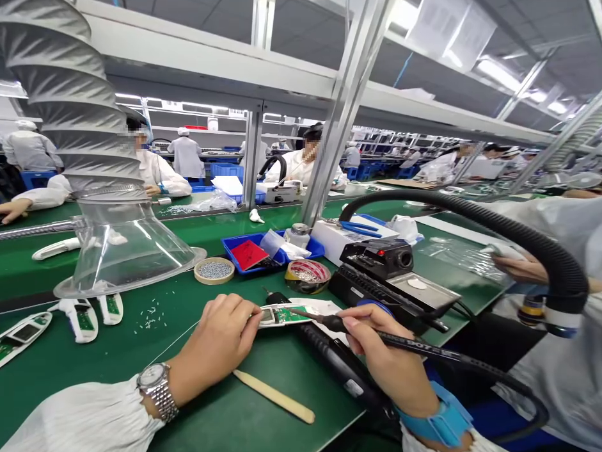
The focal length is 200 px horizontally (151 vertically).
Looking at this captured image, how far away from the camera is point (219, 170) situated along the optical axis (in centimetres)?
318.1

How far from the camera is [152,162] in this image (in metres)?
0.853

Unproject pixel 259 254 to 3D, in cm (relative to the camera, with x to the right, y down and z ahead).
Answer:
(-8.8, 8.0, 41.8)

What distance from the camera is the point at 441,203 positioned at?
397 mm

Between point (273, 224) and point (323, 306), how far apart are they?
0.718 metres

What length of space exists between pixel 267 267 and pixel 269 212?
1.959ft

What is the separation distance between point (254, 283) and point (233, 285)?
0.042m

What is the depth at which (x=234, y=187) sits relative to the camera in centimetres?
95.0

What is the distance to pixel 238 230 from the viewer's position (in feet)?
2.744

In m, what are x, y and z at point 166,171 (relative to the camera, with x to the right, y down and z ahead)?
(-0.678, -0.374, 0.893)

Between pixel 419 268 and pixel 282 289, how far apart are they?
1.370 feet

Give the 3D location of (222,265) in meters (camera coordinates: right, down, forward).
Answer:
(-0.173, 0.116, 0.419)

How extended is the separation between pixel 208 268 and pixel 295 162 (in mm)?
1213

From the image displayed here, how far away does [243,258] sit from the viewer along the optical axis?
41.3 cm

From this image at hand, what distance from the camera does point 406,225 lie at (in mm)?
606

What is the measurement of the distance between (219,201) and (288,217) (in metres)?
0.376

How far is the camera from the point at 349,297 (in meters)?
0.393

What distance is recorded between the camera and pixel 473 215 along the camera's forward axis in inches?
14.95
